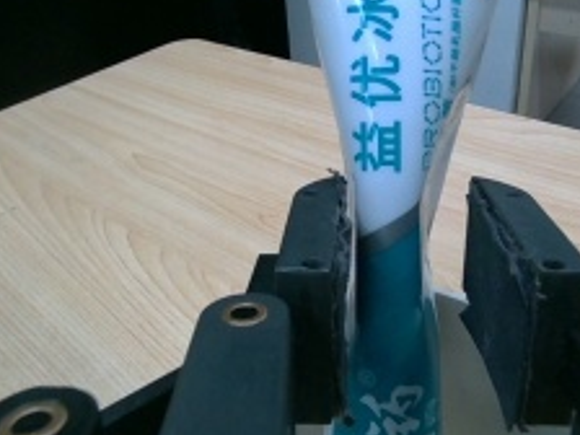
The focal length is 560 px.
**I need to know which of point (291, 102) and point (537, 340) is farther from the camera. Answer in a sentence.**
Comparing point (537, 340) and point (291, 102), the more distant object is point (291, 102).

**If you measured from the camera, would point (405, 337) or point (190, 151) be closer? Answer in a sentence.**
In this photo, of point (405, 337) and point (190, 151), the one closer to the camera is point (405, 337).

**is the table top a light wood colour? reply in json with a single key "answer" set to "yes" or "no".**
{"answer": "yes"}

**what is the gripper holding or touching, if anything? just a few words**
a white and teal tube

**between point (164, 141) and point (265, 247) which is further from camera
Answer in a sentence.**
Measured from the camera, the farther of point (164, 141) and point (265, 247) is point (164, 141).

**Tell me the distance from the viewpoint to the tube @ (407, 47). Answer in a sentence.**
The tube @ (407, 47) has a depth from the camera of 8.8 cm.

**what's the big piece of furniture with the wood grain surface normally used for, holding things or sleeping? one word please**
holding

